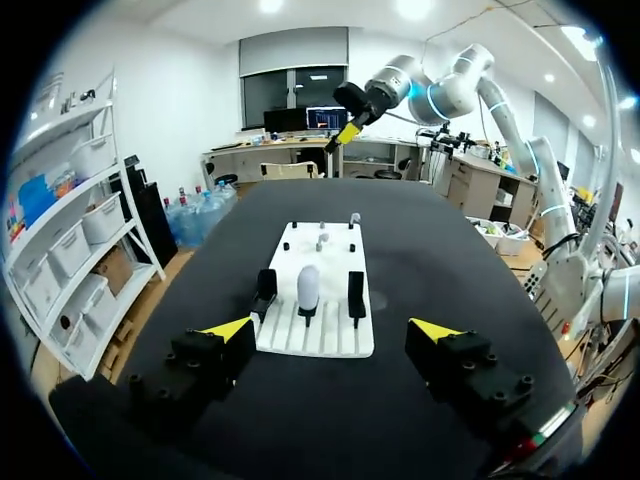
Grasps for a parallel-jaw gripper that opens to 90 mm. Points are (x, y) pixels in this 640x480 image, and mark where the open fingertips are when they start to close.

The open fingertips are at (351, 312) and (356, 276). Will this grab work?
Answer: No

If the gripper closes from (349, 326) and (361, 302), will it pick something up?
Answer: No

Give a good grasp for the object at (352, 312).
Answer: [[339, 305], [370, 304]]

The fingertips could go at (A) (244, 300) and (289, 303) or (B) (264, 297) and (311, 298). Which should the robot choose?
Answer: A

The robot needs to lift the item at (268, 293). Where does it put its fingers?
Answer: [[250, 300], [283, 302]]

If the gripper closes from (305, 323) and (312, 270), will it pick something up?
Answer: Yes

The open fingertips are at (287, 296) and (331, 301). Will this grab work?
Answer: Yes

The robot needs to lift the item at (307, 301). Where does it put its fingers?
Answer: [[290, 296], [328, 297]]

